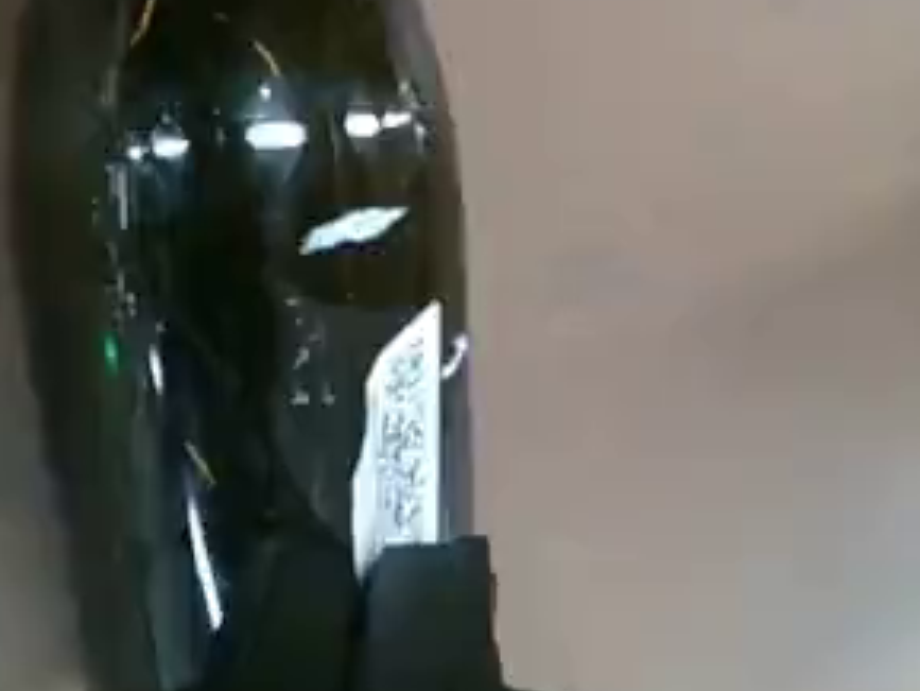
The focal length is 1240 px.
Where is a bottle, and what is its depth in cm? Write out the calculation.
Location: (233, 148)
Opposite edges: (21, 74), (427, 41)
Apparent size = sqrt((427 - 21)**2 + (74 - 41)**2) = 407 px
Physical size ~ 7.1 cm
Distance = focal length * physical size / apparent size = 1240 * 7.1 / 407 = 21.6 cm
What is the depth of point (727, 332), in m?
0.377
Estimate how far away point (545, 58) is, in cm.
31.3
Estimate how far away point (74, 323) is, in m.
0.216
